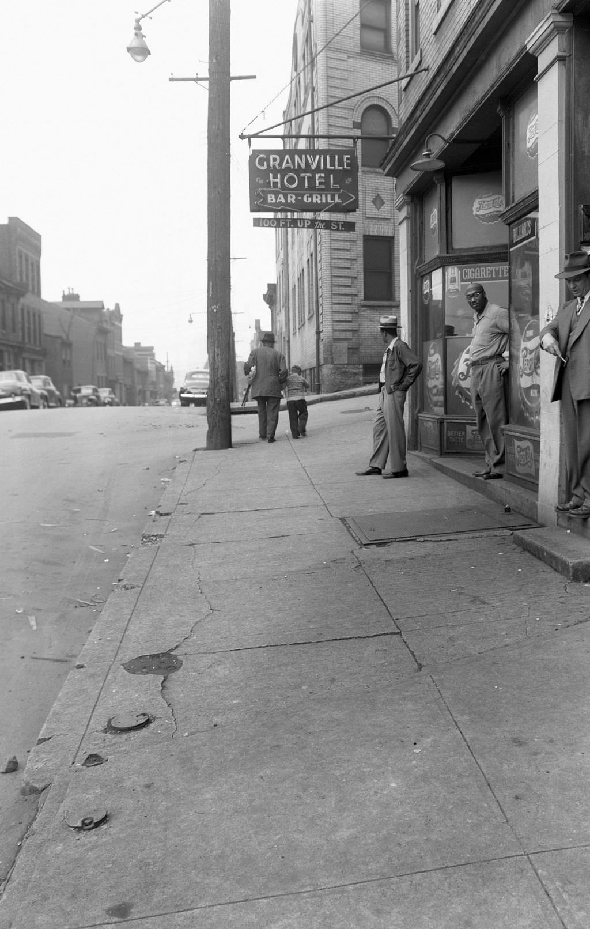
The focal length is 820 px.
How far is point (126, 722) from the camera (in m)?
3.568
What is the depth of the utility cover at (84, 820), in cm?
281.6
